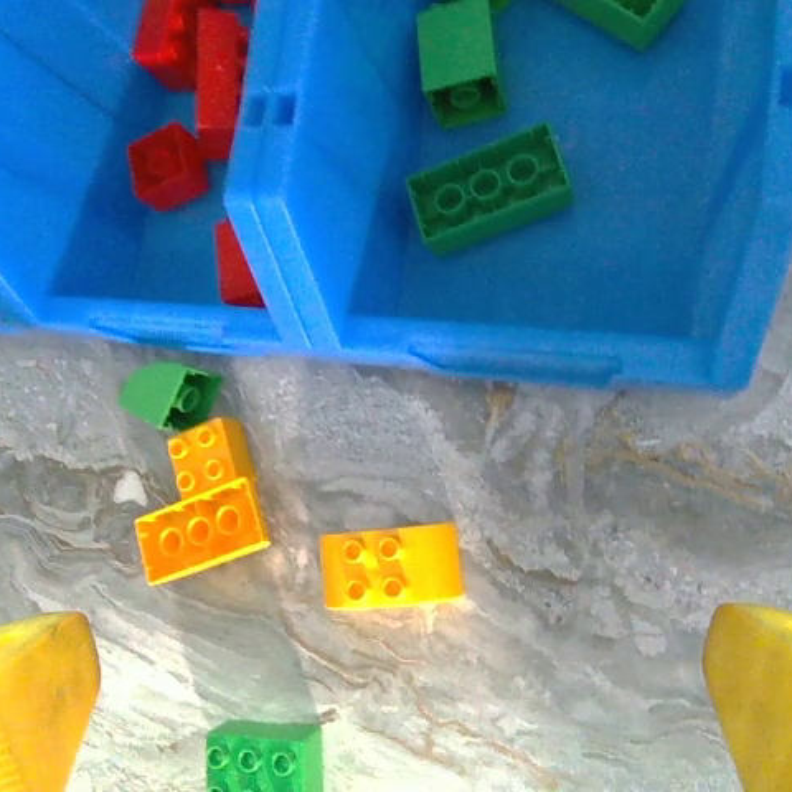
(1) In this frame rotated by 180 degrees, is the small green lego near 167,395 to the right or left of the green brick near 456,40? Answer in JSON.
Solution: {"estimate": "right"}
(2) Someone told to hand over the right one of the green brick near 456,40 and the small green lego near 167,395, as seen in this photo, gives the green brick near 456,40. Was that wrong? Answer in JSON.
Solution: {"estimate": "no"}
